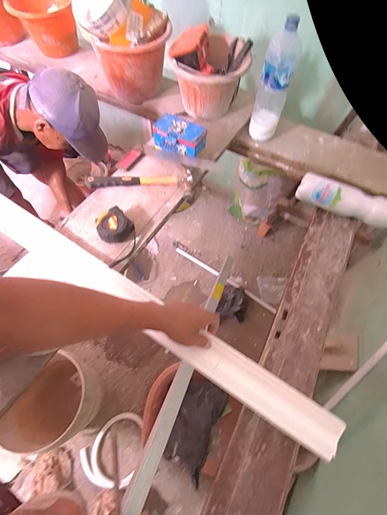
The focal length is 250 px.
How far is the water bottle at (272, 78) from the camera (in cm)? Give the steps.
Endpoints: (297, 14), (255, 141)
Physical size ≈ 38.1 cm
Apparent size = sqrt((297 - 255)^2 + (141 - 14)^2) = 134 px
Depth = focal length * physical size / apparent size = 250 * 38.1 / 134 = 71.1 cm
